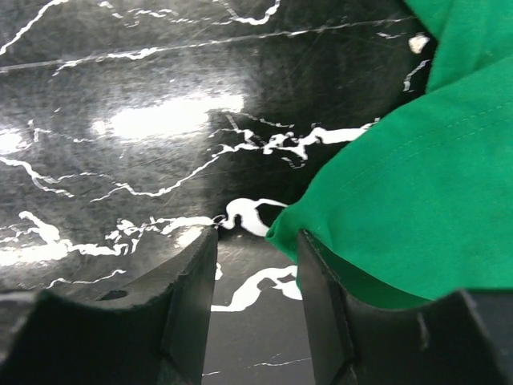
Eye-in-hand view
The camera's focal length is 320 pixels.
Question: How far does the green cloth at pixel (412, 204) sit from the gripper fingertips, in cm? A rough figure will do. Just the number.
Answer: 7

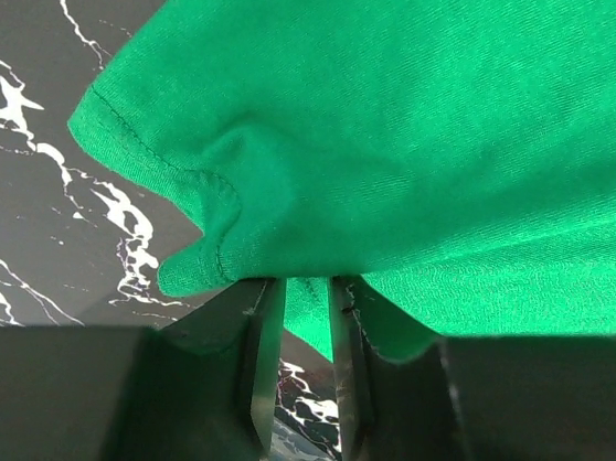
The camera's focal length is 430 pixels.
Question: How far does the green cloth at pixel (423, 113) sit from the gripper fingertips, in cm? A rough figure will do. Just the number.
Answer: 6

